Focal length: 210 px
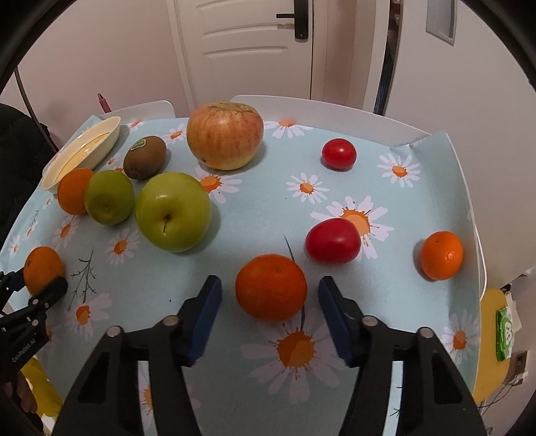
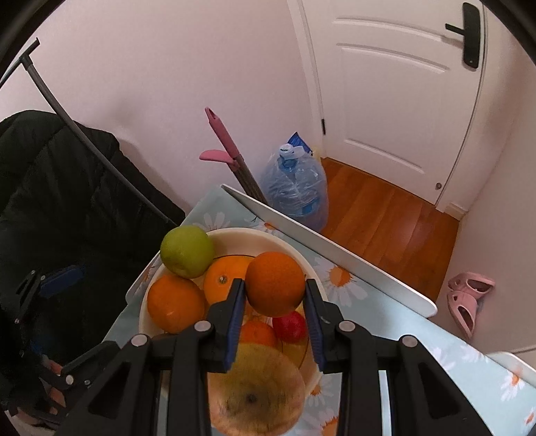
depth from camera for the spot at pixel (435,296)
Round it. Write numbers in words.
seventy-one centimetres

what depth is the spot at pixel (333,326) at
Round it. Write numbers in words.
eight centimetres

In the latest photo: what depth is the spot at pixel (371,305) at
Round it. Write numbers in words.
seventeen centimetres

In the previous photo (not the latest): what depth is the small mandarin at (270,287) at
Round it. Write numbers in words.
nine centimetres

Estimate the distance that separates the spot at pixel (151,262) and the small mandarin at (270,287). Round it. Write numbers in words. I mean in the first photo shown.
ten centimetres

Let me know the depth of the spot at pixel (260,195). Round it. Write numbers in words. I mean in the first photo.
seventeen centimetres

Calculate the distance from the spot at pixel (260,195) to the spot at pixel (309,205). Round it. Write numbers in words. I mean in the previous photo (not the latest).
four centimetres

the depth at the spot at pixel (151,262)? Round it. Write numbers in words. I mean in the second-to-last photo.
fourteen centimetres

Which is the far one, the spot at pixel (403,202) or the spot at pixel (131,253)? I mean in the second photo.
the spot at pixel (403,202)

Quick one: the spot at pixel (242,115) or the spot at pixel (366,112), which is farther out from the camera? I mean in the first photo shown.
the spot at pixel (366,112)

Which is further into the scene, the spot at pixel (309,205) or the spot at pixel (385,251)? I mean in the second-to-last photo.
the spot at pixel (309,205)

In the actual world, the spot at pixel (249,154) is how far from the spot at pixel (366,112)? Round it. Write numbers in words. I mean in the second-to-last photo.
fifteen centimetres

